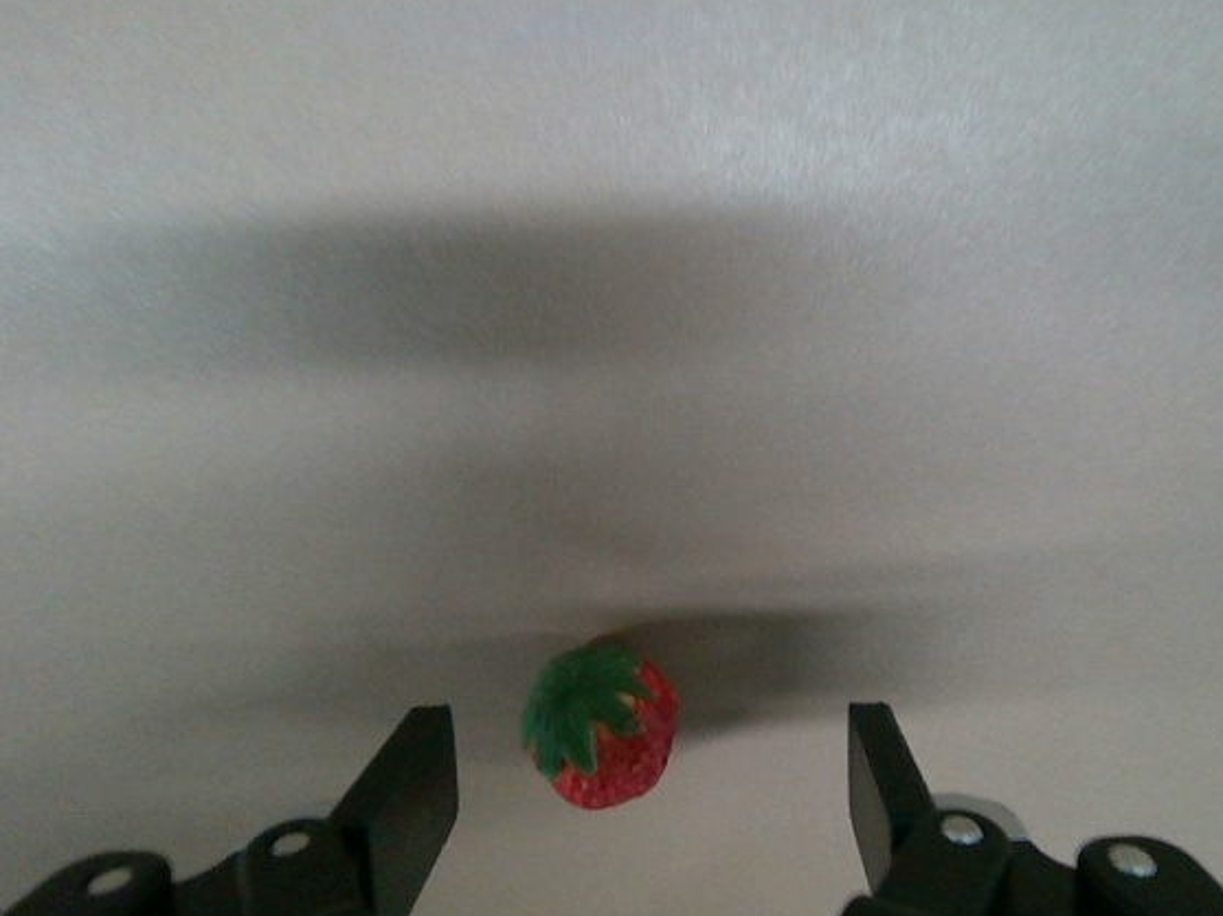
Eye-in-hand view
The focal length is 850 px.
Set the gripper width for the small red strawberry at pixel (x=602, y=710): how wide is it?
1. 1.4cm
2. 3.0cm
2.
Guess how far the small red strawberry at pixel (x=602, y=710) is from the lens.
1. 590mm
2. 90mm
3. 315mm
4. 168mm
4.
